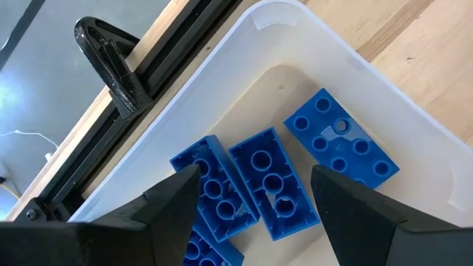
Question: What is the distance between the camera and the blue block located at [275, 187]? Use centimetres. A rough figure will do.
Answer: 15 centimetres or so.

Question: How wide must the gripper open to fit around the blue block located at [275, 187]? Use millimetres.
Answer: 30 millimetres, roughly.

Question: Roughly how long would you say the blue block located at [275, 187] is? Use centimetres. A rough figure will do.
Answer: Looks like 6 centimetres.

